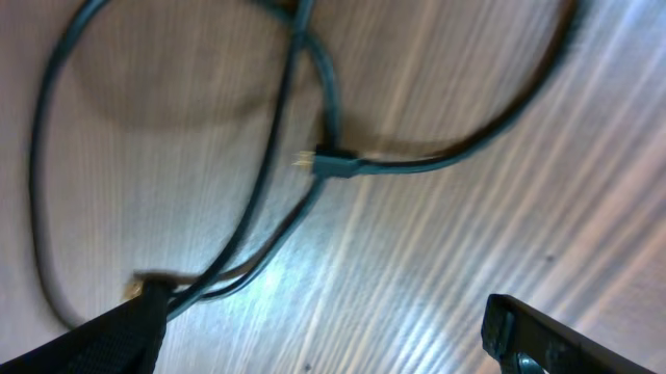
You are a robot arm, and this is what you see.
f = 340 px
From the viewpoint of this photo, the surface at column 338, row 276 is 185 millimeters away.
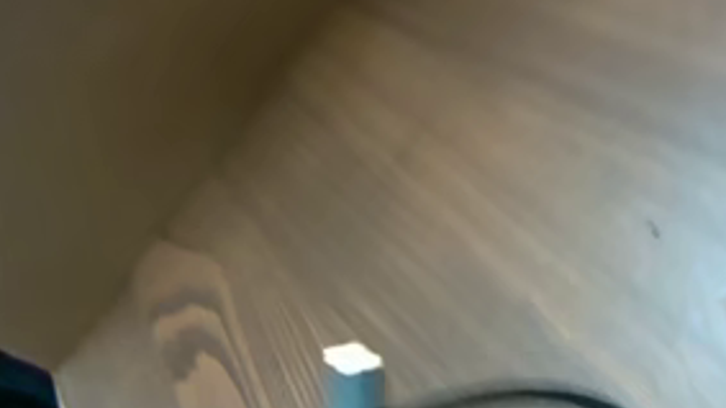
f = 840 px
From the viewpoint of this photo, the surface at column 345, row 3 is 867 millimeters away.
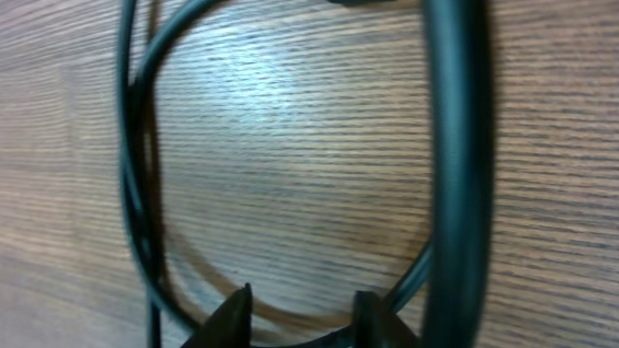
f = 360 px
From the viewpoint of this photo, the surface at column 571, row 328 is 90 millimeters away.
